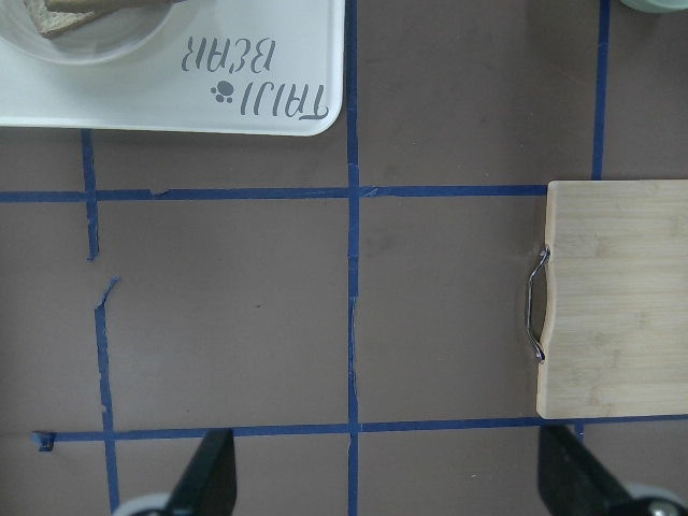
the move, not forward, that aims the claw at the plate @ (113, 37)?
21.7 centimetres left, then 22.0 centimetres up
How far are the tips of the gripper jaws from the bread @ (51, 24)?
approximately 44.6 centimetres
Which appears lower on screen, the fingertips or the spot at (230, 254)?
the fingertips
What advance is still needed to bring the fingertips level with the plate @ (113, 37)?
approximately 30.2 centimetres
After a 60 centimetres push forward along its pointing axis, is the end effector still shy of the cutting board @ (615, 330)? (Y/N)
N
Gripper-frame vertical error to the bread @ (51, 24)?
22.5 centimetres up
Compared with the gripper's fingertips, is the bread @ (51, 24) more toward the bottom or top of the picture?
top
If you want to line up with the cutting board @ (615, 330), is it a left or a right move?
right
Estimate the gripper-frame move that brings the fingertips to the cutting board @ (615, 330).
25.1 centimetres right, then 4.9 centimetres down, then 32.6 centimetres forward
